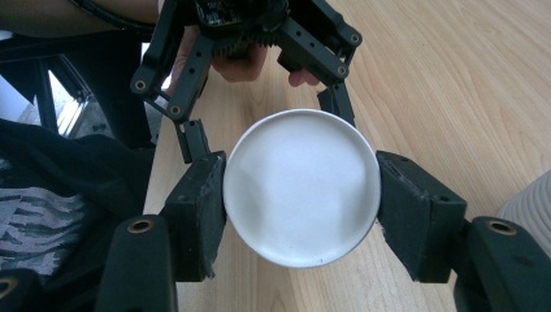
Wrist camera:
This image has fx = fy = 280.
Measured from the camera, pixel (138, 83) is 0.154 meters away.
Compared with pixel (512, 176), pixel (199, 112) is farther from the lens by 0.066 meters.
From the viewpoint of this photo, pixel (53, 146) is 0.303 meters away.
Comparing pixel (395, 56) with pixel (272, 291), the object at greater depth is pixel (395, 56).
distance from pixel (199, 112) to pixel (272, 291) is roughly 0.188 meters
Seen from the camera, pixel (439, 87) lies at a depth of 0.295 meters.
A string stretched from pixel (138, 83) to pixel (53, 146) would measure 0.223 meters.
